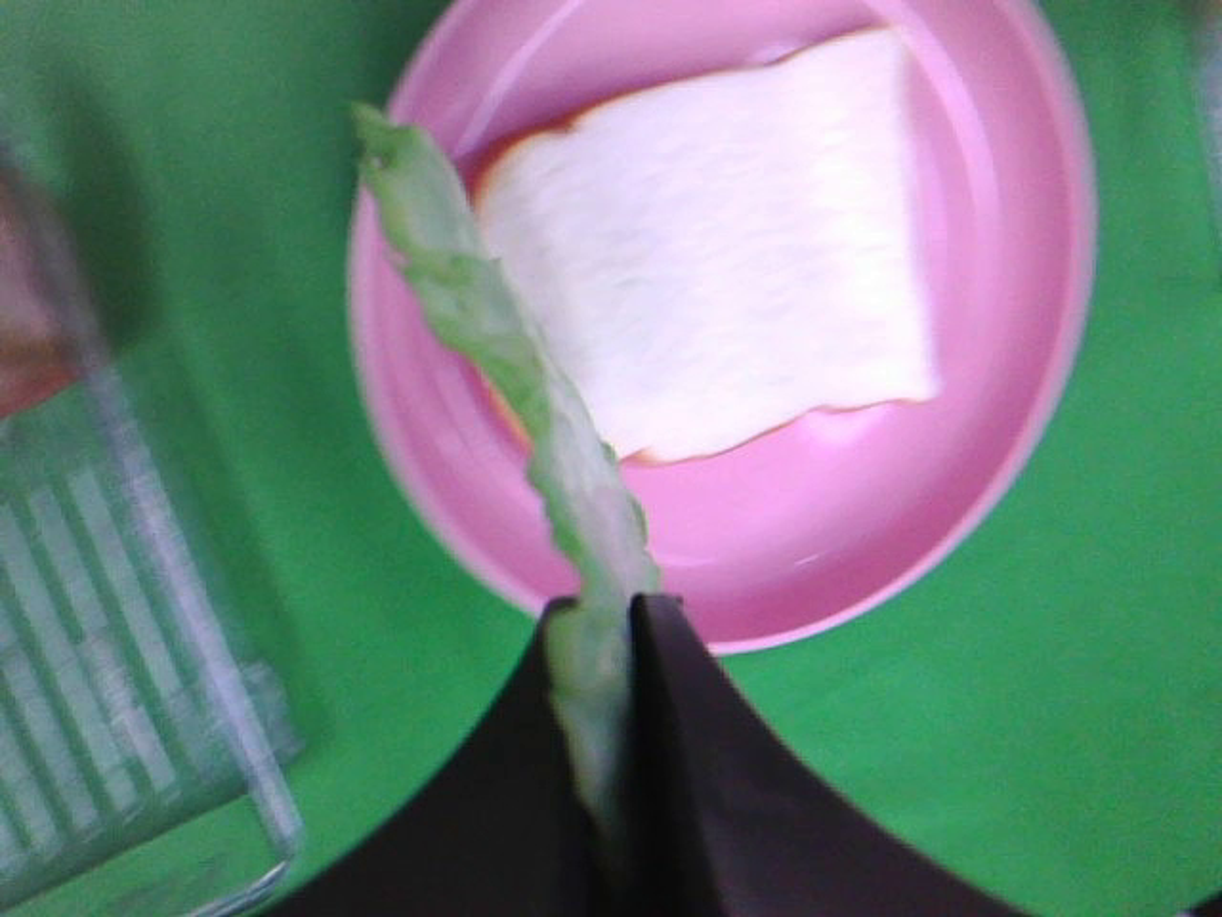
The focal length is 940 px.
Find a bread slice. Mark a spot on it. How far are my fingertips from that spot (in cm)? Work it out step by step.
Where the fingertips would meet: at (606, 664), depth ≈ 12.1 cm
Bread slice: at (701, 239), depth ≈ 26.9 cm
Ahead = object depth - fingertip depth = 26.9 - 12.1 = 14.8 cm
Right of the fingertips ≈ 2.7 cm
Down from the fingertips ≈ -8.2 cm
Total distance = √(ahead² + right² + down²) = √(14.8² + 2.7² + (-8.2)²) = 17.1 cm
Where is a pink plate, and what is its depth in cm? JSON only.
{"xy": [783, 535], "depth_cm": 30.2}
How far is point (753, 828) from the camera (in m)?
0.070
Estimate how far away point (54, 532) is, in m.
0.258
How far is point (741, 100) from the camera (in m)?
0.278
